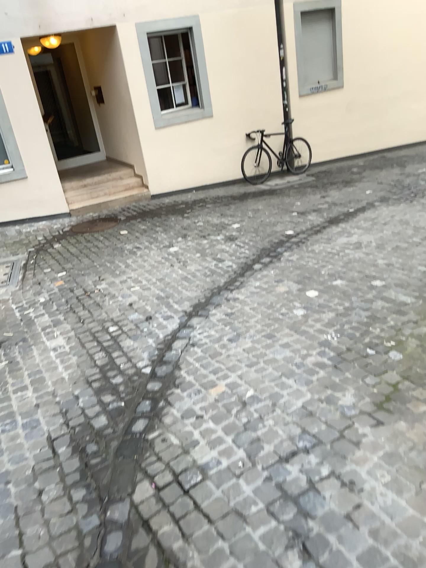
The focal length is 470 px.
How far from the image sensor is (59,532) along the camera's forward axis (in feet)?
6.38

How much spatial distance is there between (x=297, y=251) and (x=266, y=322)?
1.29 m

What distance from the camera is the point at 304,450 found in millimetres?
2107

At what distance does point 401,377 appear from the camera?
246 centimetres

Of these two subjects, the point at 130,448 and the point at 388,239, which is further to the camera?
the point at 388,239

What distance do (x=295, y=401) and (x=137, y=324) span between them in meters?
1.65

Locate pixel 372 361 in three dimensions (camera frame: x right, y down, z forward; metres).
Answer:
(0.94, 0.49, 2.77)

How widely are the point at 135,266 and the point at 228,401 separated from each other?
97.5 inches

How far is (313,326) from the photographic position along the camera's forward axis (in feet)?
10.9

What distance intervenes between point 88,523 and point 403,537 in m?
1.22

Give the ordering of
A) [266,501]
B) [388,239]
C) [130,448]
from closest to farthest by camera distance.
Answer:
[266,501] → [130,448] → [388,239]

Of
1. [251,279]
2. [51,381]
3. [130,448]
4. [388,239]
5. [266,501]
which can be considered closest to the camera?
[266,501]

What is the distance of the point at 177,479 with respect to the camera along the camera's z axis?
2068 mm

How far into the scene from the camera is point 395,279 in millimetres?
3709

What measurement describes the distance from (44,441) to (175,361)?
0.94 metres

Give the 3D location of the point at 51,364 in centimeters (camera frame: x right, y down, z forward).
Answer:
(-111, 60, 327)

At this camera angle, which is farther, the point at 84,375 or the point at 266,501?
the point at 84,375

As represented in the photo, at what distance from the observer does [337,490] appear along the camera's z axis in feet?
6.18

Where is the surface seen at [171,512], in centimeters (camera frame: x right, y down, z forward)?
(-17, 95, 191)

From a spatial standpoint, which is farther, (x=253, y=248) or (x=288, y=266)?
(x=253, y=248)

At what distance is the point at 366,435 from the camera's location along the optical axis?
2150mm

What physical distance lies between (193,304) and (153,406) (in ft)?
4.44

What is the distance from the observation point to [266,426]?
2.32 metres
